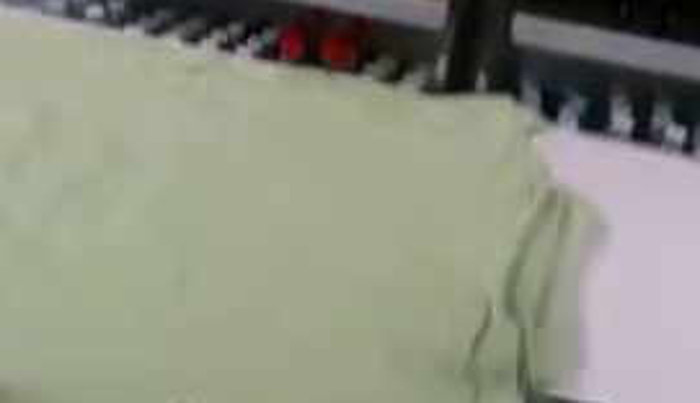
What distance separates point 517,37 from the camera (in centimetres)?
132.8

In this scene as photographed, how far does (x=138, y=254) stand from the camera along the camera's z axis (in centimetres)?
43.5

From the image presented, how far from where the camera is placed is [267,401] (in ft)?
1.16

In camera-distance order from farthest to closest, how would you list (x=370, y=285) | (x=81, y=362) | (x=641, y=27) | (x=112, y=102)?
(x=641, y=27) > (x=112, y=102) > (x=370, y=285) > (x=81, y=362)

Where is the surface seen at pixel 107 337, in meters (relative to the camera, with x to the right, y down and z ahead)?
(-0.109, 0.061, 0.377)

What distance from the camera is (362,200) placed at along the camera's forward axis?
0.52 meters

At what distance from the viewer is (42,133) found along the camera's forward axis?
535mm

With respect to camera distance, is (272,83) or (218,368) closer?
(218,368)

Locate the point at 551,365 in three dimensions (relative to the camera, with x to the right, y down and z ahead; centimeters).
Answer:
(9.4, 7.7, 39.7)

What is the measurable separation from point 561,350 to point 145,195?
244 mm

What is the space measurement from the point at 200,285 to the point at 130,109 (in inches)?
8.25

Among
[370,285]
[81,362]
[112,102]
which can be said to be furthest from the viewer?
[112,102]

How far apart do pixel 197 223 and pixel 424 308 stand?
0.442 ft

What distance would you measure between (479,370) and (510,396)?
2.0 cm

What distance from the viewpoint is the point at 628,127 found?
4.478ft

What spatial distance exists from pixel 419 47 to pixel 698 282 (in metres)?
1.18

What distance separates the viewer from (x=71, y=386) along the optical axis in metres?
0.35

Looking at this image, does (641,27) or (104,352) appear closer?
(104,352)

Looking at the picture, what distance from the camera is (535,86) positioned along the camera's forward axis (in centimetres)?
155.3

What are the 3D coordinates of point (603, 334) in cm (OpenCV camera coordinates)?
(12.6, 6.7, 42.4)

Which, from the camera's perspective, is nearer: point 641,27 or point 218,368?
point 218,368

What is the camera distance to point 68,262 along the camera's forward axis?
0.42 metres

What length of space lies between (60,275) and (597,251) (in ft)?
0.98
